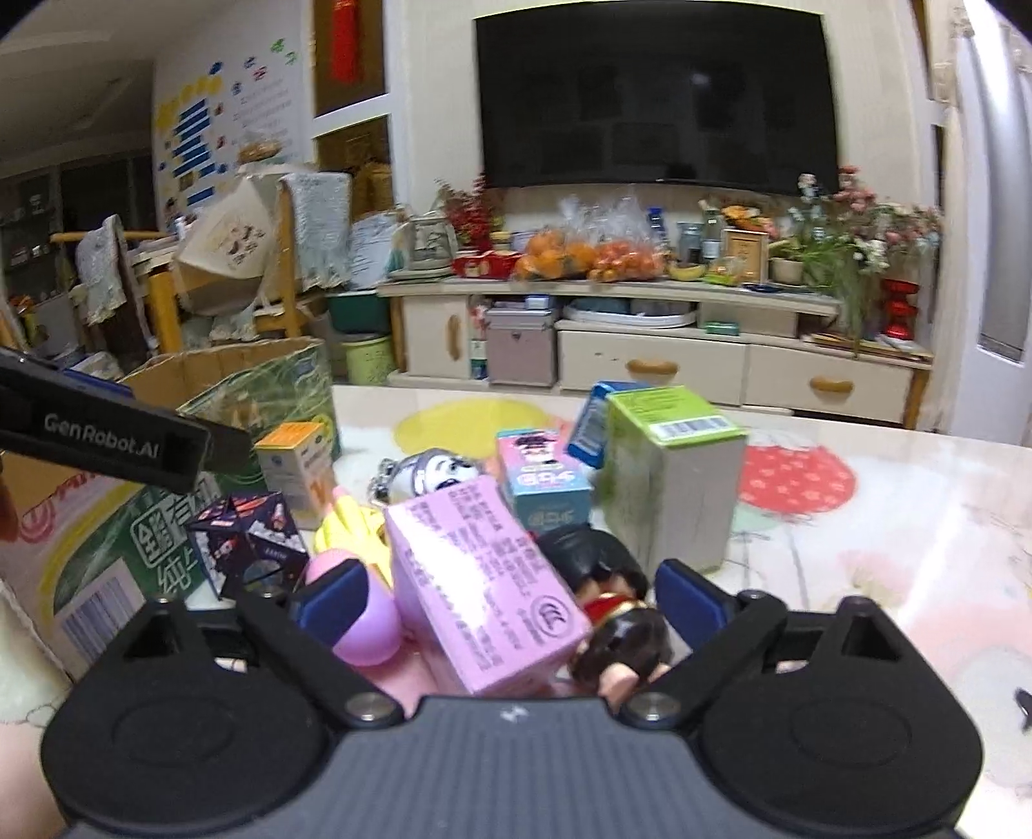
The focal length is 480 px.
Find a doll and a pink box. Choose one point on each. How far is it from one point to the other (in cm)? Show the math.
Doll: at (619, 629), depth ≈ 15.3 cm
Pink box: at (480, 581), depth ≈ 13.9 cm
Offset across the image ≈ 5.1 cm
Depth offset = 15.3 - 13.9 = 1.4 cm
Straight-line distance = √(offset across the image² + depth offset²) = √(5.1² + 1.4²) = 5.3 cm
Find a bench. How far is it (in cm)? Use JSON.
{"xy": [871, 568], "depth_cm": 21.2}
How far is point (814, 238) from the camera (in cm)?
108.8
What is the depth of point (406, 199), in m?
1.51
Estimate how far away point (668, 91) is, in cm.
106.5
